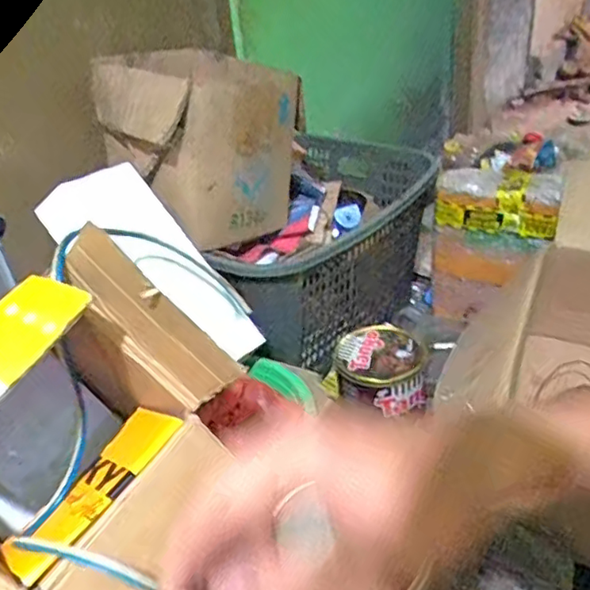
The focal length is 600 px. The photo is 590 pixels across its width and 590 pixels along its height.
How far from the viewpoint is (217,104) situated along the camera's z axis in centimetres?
83.6

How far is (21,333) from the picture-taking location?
50.0 cm

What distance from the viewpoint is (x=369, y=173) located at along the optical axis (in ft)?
4.412

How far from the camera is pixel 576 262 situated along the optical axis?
36.44 inches

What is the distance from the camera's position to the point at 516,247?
3.429 ft

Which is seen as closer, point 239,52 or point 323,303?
point 323,303

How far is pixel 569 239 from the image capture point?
2.948 feet

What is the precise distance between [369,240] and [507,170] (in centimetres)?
28.9

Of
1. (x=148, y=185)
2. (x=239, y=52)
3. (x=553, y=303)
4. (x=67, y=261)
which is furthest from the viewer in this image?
(x=239, y=52)

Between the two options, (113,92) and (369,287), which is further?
(369,287)

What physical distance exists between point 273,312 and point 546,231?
48.0 cm

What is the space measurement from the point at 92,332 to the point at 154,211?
0.305 meters

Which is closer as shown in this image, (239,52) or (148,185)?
(148,185)

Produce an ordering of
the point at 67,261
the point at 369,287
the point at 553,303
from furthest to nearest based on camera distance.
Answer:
the point at 369,287
the point at 553,303
the point at 67,261

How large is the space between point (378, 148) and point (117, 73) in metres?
0.613

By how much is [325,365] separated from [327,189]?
34.6 centimetres

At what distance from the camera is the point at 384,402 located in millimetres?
946

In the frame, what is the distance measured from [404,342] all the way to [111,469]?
1.824 feet

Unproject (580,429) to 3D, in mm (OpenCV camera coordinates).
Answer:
(123, 58, 259)

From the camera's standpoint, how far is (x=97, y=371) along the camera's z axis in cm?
68.1

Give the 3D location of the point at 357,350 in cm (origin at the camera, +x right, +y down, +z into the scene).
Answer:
(10.3, 9.2, 99.1)

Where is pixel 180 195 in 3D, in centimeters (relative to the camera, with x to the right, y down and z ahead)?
(-17.4, -15.1, 91.4)

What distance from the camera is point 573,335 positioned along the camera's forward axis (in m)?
1.006
